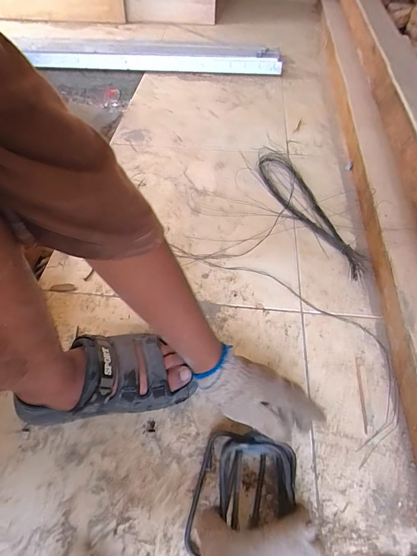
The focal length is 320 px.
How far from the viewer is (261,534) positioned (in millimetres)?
322

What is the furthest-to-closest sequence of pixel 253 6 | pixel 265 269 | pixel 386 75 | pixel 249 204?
pixel 253 6 → pixel 386 75 → pixel 249 204 → pixel 265 269

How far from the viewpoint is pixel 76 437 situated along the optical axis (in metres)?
0.455

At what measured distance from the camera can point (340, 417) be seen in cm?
47.0

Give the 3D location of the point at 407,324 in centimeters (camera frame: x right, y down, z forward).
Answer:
(30.2, 7.0, 48.8)

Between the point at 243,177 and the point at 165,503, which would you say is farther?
the point at 243,177

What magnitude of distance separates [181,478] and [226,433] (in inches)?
3.21

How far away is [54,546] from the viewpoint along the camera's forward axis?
1.263ft

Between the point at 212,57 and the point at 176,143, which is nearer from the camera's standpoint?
the point at 176,143

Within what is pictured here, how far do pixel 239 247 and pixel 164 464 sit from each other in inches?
16.01

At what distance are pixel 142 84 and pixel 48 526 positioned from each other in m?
1.198

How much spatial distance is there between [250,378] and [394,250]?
1.281ft

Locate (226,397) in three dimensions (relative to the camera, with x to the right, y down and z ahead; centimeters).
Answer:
(2.0, 13.7, 36.8)

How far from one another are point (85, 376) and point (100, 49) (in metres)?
1.260

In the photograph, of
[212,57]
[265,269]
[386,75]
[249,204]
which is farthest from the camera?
[212,57]

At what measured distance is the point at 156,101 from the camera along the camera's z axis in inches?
41.45

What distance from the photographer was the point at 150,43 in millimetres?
1233

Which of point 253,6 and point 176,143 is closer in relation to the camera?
point 176,143

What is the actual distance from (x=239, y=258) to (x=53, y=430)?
0.427 meters

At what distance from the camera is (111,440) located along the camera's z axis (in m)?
0.452

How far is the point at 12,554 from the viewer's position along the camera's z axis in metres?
0.381

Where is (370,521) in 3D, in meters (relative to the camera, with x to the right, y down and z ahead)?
(0.200, 0.300, 0.397)

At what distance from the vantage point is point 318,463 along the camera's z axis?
1.428 feet
